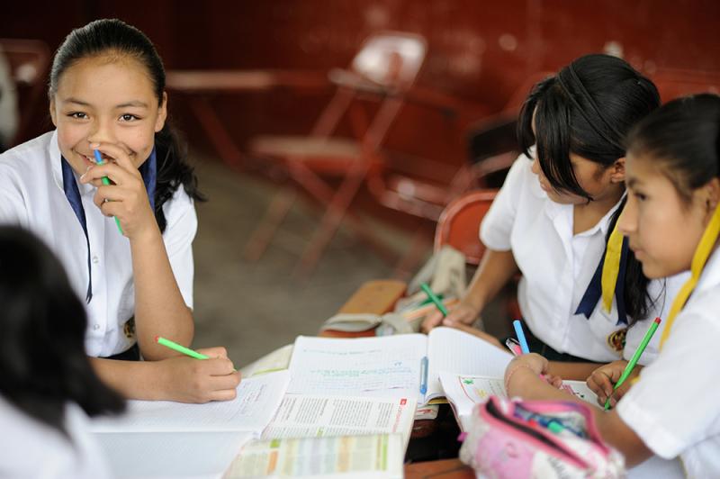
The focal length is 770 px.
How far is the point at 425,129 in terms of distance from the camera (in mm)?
3965

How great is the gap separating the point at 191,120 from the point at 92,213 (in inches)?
190

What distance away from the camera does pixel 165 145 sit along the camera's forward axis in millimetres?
1597

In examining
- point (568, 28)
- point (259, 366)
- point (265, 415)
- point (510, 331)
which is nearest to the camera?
point (265, 415)

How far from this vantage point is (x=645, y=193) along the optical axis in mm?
1017

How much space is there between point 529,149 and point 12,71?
262cm

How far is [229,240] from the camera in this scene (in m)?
4.34

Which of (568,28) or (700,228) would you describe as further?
(568,28)

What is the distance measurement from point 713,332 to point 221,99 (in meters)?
5.19

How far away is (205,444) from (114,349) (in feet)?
1.68

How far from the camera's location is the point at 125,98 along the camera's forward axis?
4.46 ft

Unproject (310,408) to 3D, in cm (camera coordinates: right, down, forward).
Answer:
(-8, 27, 124)

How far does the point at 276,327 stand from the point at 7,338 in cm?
255

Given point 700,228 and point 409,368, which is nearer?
point 700,228

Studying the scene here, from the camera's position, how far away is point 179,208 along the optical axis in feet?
5.14

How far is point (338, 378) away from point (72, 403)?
597mm

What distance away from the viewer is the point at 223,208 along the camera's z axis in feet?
16.1

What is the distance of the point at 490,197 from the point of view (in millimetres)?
2057

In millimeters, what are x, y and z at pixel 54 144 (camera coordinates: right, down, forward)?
(-560, -174, 1420)

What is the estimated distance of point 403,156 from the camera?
163 inches

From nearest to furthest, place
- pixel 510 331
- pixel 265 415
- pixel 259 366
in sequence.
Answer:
pixel 265 415 < pixel 259 366 < pixel 510 331

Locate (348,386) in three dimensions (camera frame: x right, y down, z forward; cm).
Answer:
(-2, 25, 132)

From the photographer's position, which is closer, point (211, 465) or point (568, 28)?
point (211, 465)
